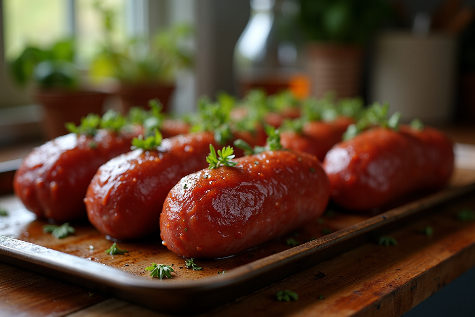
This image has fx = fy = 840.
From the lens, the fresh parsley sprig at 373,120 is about sixty centimetres away.
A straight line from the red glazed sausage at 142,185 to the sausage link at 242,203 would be seven centimetres long.
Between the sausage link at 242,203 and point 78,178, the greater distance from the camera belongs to point 78,178.
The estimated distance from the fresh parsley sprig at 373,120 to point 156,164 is nineteen centimetres.
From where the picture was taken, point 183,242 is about forty-four centimetres away.
